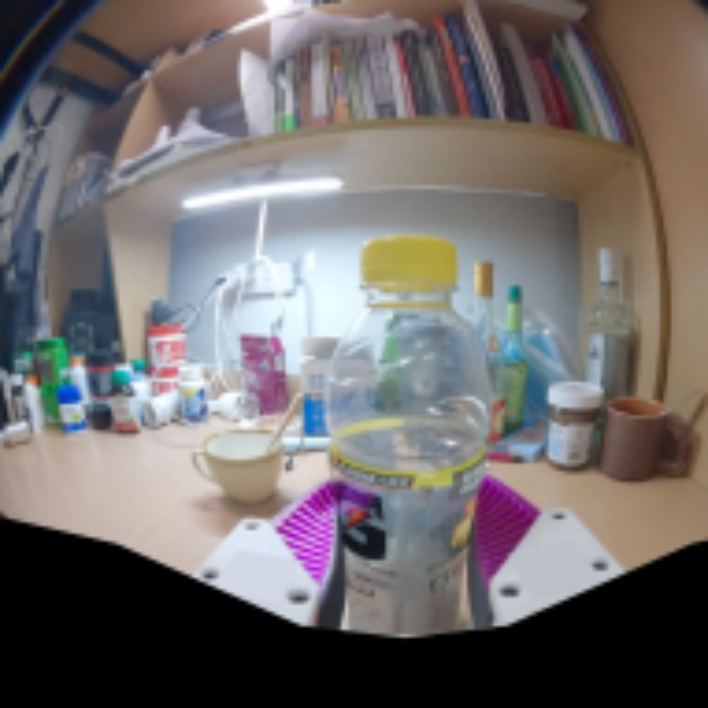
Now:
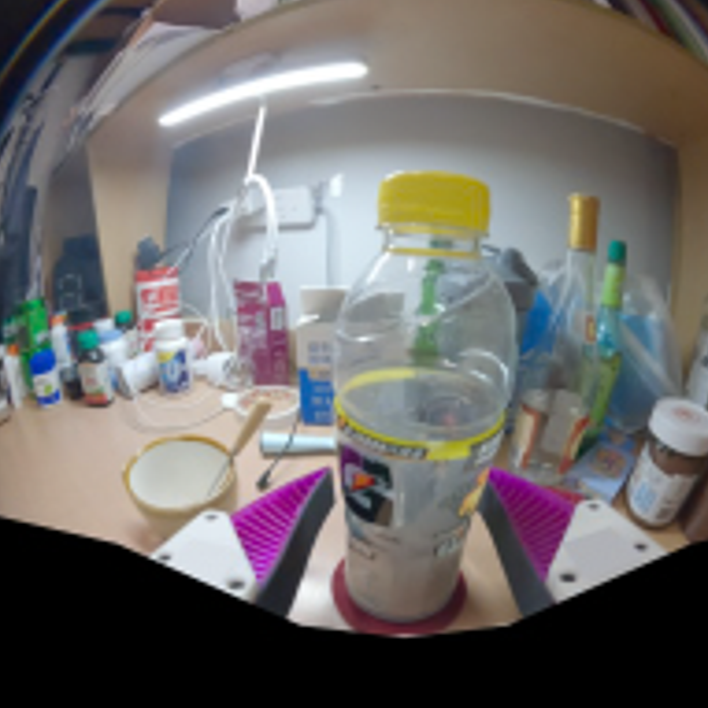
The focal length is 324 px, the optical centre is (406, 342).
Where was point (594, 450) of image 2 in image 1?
[519, 430]
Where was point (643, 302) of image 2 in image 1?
[539, 324]
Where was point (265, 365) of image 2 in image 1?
[269, 399]
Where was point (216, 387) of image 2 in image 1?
[231, 419]
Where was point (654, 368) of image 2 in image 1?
[555, 367]
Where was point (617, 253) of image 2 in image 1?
[514, 295]
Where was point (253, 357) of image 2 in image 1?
[258, 394]
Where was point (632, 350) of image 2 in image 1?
[535, 357]
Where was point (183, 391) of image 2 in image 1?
[204, 421]
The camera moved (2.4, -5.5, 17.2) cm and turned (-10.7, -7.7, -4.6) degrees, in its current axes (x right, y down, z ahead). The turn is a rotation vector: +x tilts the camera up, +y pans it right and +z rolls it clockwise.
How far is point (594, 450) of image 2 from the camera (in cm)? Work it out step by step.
In image 1: (519, 430)
Lens distortion: too large to triangulate
Depth ≈ 31.9 cm
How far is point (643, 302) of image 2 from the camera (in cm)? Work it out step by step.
In image 1: (539, 324)
Lens distortion: too large to triangulate
Depth ≈ 29.2 cm
